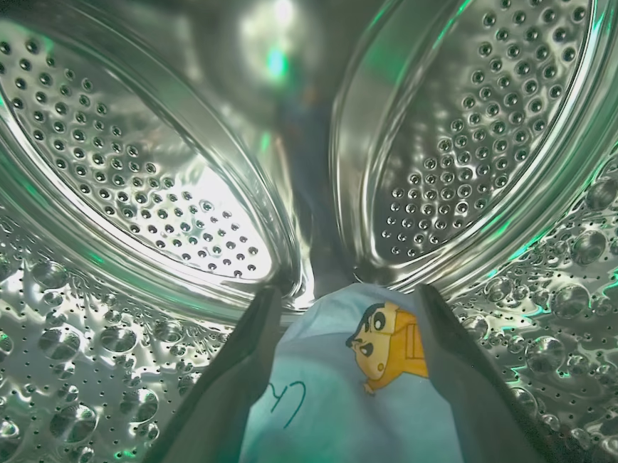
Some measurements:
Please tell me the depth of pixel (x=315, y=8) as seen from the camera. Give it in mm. Approx. 211 millimeters.
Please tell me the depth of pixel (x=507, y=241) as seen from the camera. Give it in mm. Approx. 254 millimeters.
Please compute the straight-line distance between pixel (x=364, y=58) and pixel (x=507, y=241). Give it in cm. Approx. 16.6 centimeters.
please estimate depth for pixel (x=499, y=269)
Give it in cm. Approx. 25.4 centimeters.
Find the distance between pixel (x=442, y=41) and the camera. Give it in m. Approx. 0.226 meters.
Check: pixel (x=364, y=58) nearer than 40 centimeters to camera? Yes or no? Yes.
